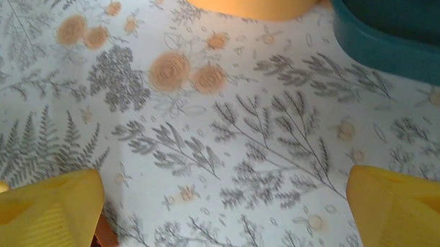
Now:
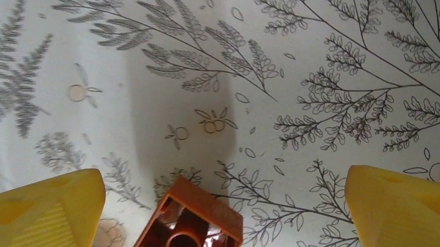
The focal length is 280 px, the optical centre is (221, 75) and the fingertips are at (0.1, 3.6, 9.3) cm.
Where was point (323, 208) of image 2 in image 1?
[247, 245]
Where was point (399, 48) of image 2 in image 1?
[285, 146]
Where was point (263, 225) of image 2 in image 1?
out of view
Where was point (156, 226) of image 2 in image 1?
out of view
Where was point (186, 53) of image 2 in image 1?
[174, 155]
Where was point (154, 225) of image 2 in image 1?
out of view
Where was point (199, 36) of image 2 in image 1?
[181, 145]
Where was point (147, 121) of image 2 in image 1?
[153, 193]
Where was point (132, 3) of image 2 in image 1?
[149, 129]
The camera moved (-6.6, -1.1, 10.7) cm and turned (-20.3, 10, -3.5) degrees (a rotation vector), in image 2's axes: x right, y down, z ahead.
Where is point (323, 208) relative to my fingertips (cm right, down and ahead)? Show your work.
Match in image 1: (247, 245)
Lens distortion: small
Corrected for the turn = (247, 245) rotated by (20.3, -10, 3.5) degrees = (191, 129)
Shift in x = 191 − 323 = -132 px
Pixels from centre = 191 − 221 = -30 px
Depth = (focal length × move right − pixels from centre × move ahead) ÷ shift = (280 × (-6.6) − (-30) × 10.7) ÷ (-132) = (-1848 − (-321)) ÷ (-132) = -1527 ÷ (-132) = 11.6 cm
Right of the camera = (x − centre x) × depth ÷ focal length = (323 − 221) × 11.6 ÷ 280 = 4.2 cm
Down from the camera = (y − centre y) × depth ÷ focal length = (208 − 75) × 11.6 ÷ 280 = 5.5 cm
Offset = (right, down, depth) − fingertips = (4.2, 5.5, 11.6) − (0.1, 3.6, 9.3) = (4.1, 1.9, 2.3) cm
Between the fingers? no
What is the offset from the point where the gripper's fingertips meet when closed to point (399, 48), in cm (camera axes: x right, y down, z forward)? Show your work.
Match in image 1: (285, 146)
Lens distortion: small
Corrected for the turn = (285, 146) rotated by (20.3, -10, 3.5) degrees = (232, 47)
Shift in x = 232 − 399 = -167 px
Pixels from centre = 232 − 221 = 11 px
Depth = (focal length × move right − pixels from centre × move ahead) ÷ shift = (280 × (-6.6) − 11 × 10.7) ÷ (-167) = (-1848 − 117.7) ÷ (-167) = -1965.7 ÷ (-167) = 11.8 cm
Right of the camera = (x − centre x) × depth ÷ focal length = (399 − 221) × 11.8 ÷ 280 = 7.5 cm
Down from the camera = (y − centre y) × depth ÷ focal length = (48 − 75) × 11.8 ÷ 280 = -1.1 cm
Offset = (right, down, depth) − fingertips = (7.5, -1.1, 11.8) − (0.1, 3.6, 9.3) = (7.4, -4.7, 2.5) cm
Between the fingers? no
